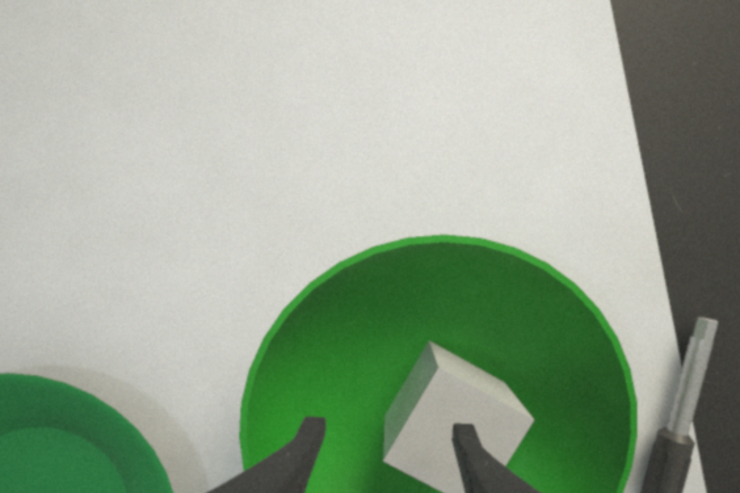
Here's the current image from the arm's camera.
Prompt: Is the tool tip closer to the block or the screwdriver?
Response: The block

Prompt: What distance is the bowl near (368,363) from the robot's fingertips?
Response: 6.8 cm

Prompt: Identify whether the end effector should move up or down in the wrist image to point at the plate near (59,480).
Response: Down

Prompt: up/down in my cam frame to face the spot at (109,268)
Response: Up

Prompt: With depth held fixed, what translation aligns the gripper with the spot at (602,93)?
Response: 10.1 cm right, then 13.1 cm up

